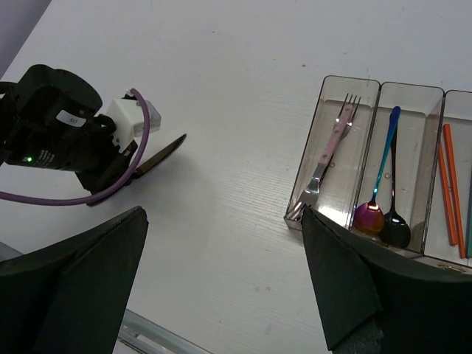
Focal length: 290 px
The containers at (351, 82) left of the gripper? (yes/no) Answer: no
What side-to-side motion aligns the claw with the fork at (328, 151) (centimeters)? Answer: The lateral move that lines the hand up with the fork at (328, 151) is 13.5 cm right.
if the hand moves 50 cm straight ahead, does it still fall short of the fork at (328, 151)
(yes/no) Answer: no
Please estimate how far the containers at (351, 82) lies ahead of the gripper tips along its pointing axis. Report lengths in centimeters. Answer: Along the gripper's pointing direction, the containers at (351, 82) lies ahead of the fingertips by 29.6 cm.
